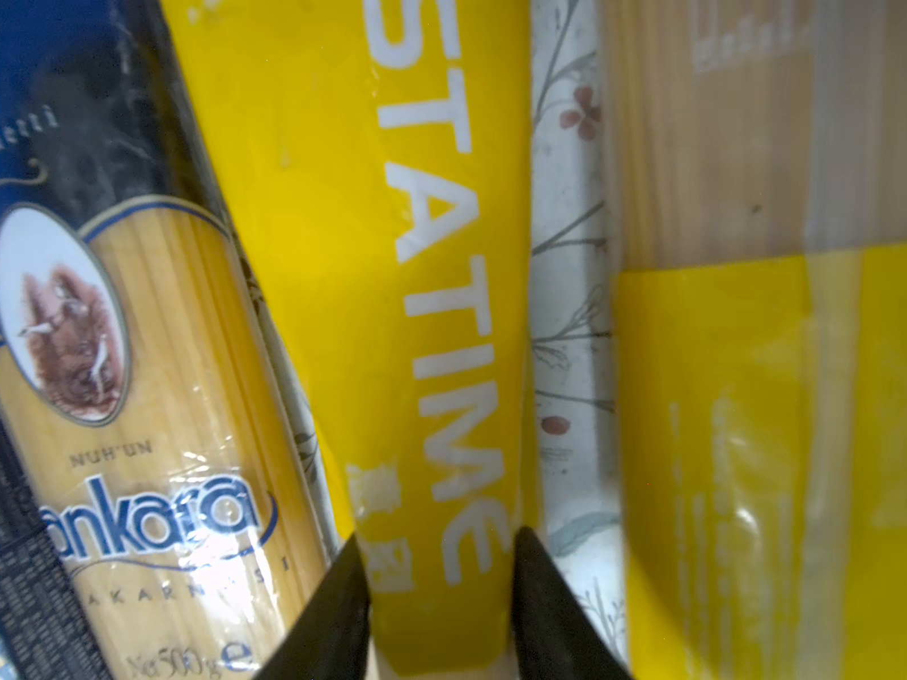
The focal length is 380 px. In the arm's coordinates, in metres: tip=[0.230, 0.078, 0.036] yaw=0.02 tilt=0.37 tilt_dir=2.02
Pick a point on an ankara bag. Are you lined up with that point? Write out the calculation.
Ankara bag: pixel (114, 353)
Where the gripper would land: (440, 549)
Gap right in the picture ≈ -0.087 m
Gap up in the picture ≈ 0.044 m
Picture right, in the arm's axes = (cos(yaw), sin(yaw)) = (cos(0.02), sin(0.02)) = (1.000, 0.020)
Picture up, in the arm's axes = (-sin(yaw), cos(yaw)) = (-0.020, 1.000)
Move = gap right · picture right + gap up · picture up = -0.087 · (1.000, 0.020) + 0.044 · (-0.020, 1.000) = (-0.088, 0.042) m
Goal = tip + move = (0.230, 0.078) + (-0.088, 0.042) = (0.142, 0.120) m
Distance to move = √((-0.088)² + 0.042²) = 0.098 m
Lined up (within 0.02 m)? 0.098 ≥ 0.02, so no
